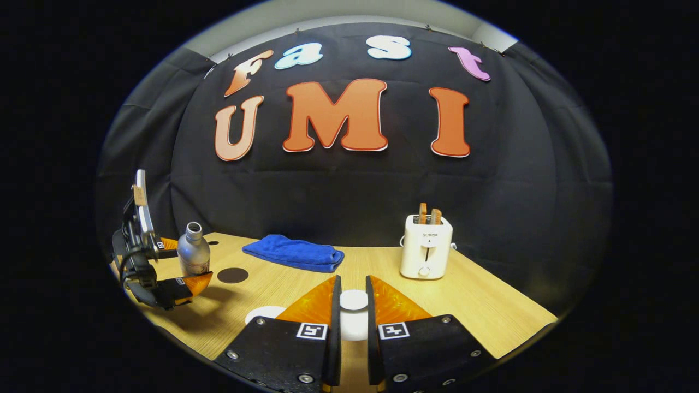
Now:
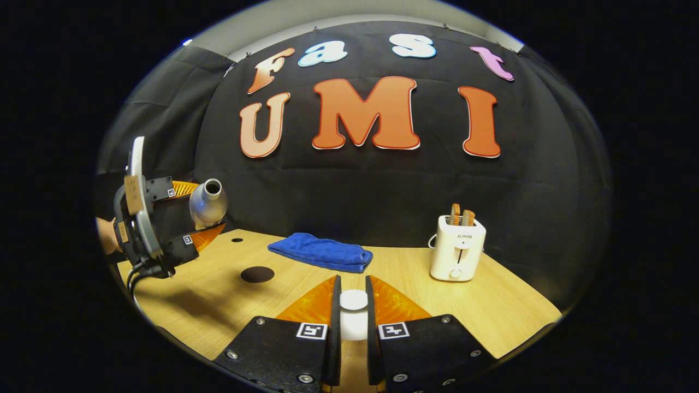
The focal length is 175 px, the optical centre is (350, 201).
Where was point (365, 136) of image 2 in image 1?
[334, 138]
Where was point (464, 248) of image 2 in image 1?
[431, 246]
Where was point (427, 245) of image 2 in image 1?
[398, 244]
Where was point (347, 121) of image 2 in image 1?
[317, 124]
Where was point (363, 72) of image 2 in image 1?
[336, 74]
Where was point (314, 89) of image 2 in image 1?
[287, 92]
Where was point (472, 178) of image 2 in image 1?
[441, 178]
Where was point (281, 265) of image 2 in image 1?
[255, 266]
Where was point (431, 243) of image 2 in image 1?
[402, 242]
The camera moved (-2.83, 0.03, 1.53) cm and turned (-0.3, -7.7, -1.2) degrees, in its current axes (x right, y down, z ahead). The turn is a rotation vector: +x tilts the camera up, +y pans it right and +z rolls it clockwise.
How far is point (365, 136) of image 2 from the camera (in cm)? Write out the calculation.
In image 1: (334, 138)
Lens distortion: too large to triangulate
Estimated depth ≈ 59.7 cm
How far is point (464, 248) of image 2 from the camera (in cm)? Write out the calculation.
In image 1: (431, 246)
Lens distortion: too large to triangulate
Estimated depth ≈ 34.8 cm
